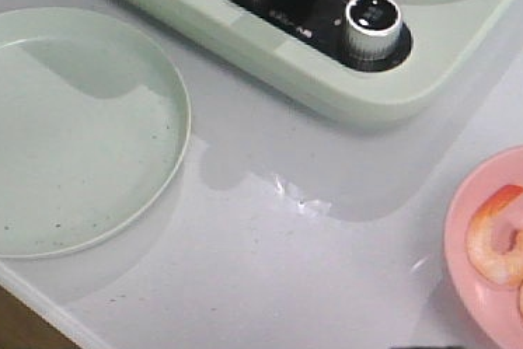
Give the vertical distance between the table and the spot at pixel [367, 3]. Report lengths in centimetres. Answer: It's 8.0 centimeters up.
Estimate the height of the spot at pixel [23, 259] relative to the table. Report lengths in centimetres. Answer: It's 1.5 centimeters up.
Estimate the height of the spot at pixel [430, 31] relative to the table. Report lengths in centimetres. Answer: Its height is 6.0 centimeters.
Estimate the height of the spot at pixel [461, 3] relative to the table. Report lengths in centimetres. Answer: Its height is 6.0 centimeters.
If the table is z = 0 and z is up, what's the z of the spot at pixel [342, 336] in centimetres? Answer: It's 0.0 centimeters up.
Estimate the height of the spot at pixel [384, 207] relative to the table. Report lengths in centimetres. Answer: It's 0.0 centimeters up.
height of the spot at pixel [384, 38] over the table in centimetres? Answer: Its height is 7.7 centimeters.
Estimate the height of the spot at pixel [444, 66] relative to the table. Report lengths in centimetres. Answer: It's 6.0 centimeters up.
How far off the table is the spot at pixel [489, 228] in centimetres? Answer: It's 2.4 centimeters up.
